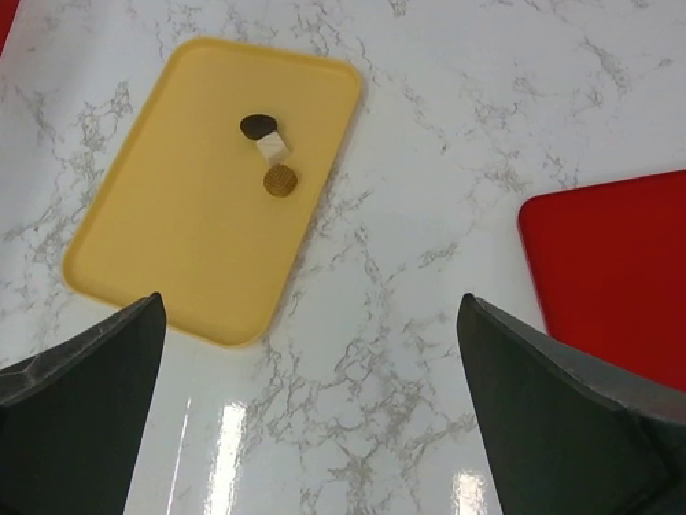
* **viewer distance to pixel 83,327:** 19.3 inches
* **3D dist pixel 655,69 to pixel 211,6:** 18.6 inches
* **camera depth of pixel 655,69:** 19.9 inches
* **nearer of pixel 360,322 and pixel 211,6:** pixel 360,322
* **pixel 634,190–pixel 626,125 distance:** 2.8 inches
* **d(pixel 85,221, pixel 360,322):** 11.4 inches
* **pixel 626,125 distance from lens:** 19.3 inches
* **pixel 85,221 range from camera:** 20.3 inches
